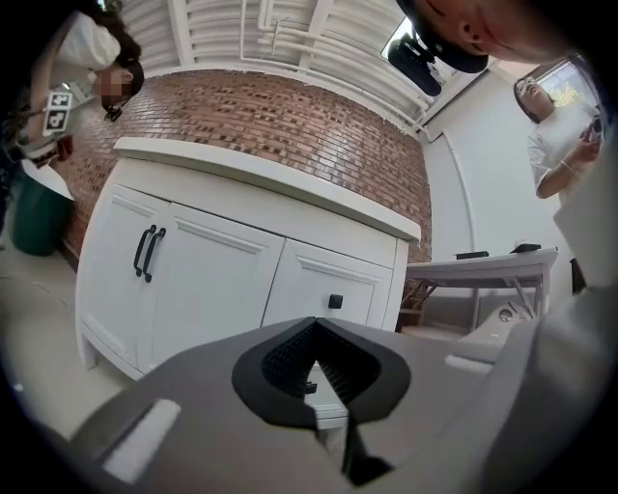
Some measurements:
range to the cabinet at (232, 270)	27.2 cm
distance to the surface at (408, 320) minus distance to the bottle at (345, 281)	no bottle in view
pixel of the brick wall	(289, 126)
